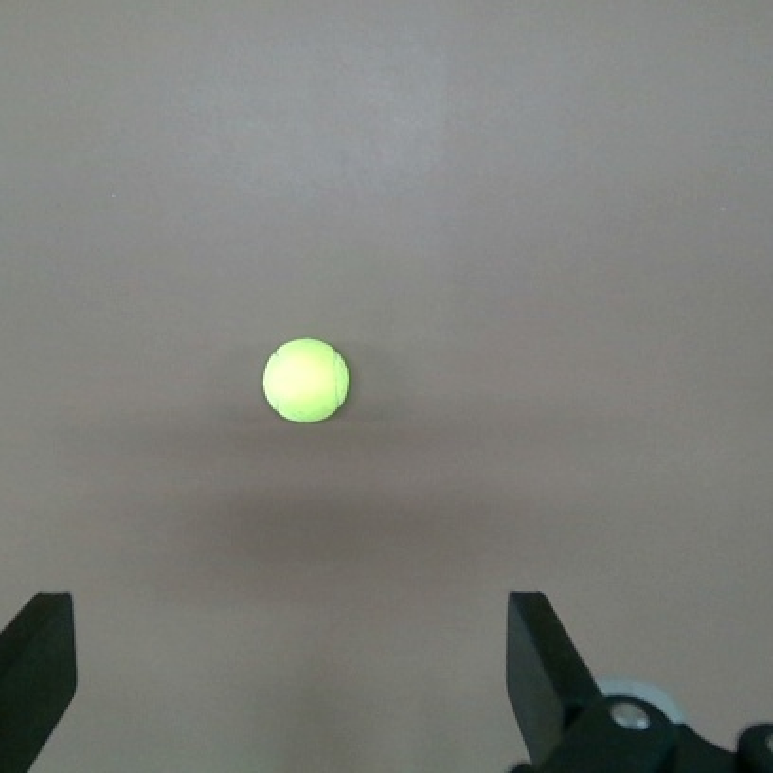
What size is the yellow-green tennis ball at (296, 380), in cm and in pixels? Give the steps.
True span ~ 6.4 cm
Opposite edges: (264, 380), (347, 380)
Apparent span = 347 - 264 = 83 px
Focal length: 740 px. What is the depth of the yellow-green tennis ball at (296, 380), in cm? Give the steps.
Distance = focal length * true span / apparent span = 740 * 6.4 / 83 = 57.1 cm
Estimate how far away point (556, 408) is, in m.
0.605
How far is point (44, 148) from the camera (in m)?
0.595
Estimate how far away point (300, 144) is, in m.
0.588
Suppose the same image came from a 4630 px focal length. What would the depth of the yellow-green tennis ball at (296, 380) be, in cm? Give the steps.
Distance = focal length * true span / apparent span = 4630 * 6.4 / 83 = 357.0 cm
